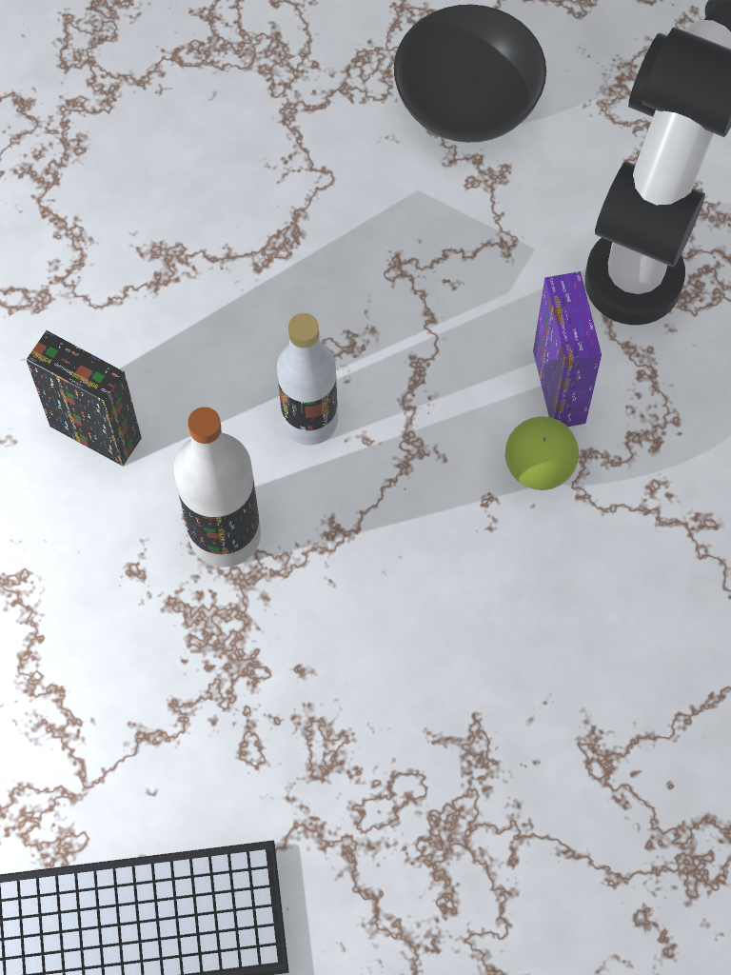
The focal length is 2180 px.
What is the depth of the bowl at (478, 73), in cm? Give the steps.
True size ~ 16.9 cm
Edges: (394, 73), (545, 73)
Size in the image = 545 - 394 = 151 px
Distance = focal length * true size / size in the image = 2180 * 16.9 / 151 = 244.0 cm
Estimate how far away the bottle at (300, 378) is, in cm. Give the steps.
True size ~ 5.8 cm
Edges: (278, 380), (335, 377)
Size in the image = sqrt((335 - 278)**2 + (380 - 377)**2) = 57 px
Distance = focal length * true size / size in the image = 2180 * 5.8 / 57 = 221.8 cm
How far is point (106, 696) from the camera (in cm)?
223.4
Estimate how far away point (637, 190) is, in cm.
222.0
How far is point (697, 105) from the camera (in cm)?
213.8
